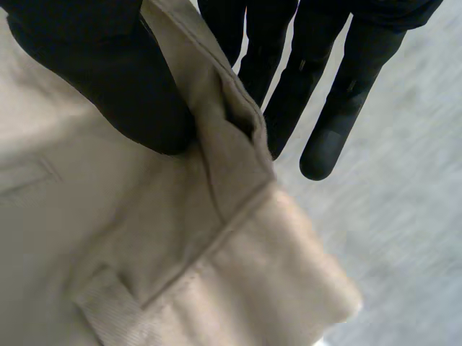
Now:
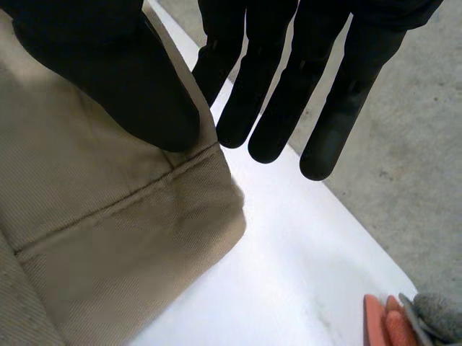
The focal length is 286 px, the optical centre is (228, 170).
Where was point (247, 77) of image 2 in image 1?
moved
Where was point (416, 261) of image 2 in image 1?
out of view
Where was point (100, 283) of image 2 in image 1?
out of view
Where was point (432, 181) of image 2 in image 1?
[420, 312]
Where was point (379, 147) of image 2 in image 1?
[356, 266]
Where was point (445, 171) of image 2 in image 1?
[434, 302]
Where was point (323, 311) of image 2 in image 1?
out of view
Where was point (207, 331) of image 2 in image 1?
out of view
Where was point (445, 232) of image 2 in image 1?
out of view
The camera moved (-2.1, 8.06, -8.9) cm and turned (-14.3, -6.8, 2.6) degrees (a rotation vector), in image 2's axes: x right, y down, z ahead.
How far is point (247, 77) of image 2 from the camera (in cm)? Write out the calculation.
Match in image 1: it moved, so can't triangulate
Depth by eye ≈ 13.7 cm
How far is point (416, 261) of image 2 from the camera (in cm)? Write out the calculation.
Match in image 1: out of view, so can't triangulate
Depth by eye ≈ 59.8 cm
